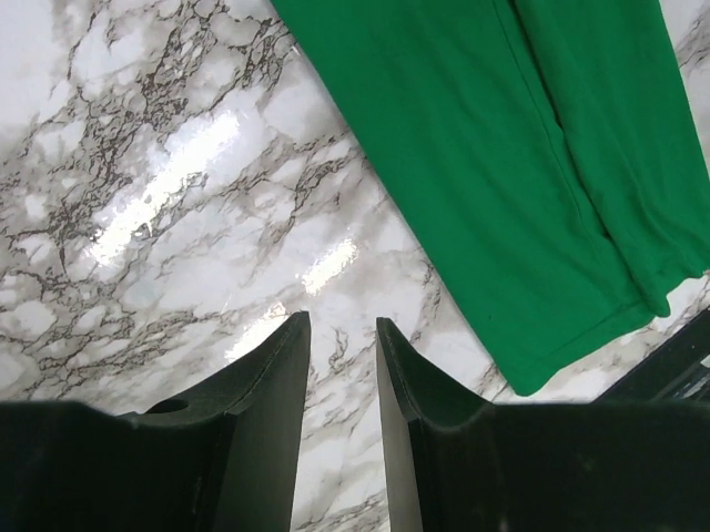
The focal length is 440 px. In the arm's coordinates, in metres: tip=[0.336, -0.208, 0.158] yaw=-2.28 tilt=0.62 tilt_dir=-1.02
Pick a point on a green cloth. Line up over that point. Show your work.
Green cloth: pixel (524, 128)
Going straight down, the gripper lands at: (302, 241)
Gap right in the picture ≈ 0.146 m
Gap up in the picture ≈ 0.070 m
Picture right, in the arm's axes = (cos(yaw), sin(yaw)) = (cos(-2.28), sin(-2.28)) = (-0.651, -0.759)
Picture up, in the arm's axes = (-sin(yaw), cos(yaw)) = (0.759, -0.651)
Move = gap right · picture right + gap up · picture up = 0.146 · (-0.651, -0.759) + 0.070 · (0.759, -0.651) = (-0.042, -0.156) m
Target = tip + move = (0.336, -0.208) + (-0.042, -0.156) = (0.294, -0.364) m
Length of the move = √((-0.042)² + (-0.156)²) = 0.162 m
Lined up before moving (within 0.02 m)? 0.162 ≥ 0.02, so no
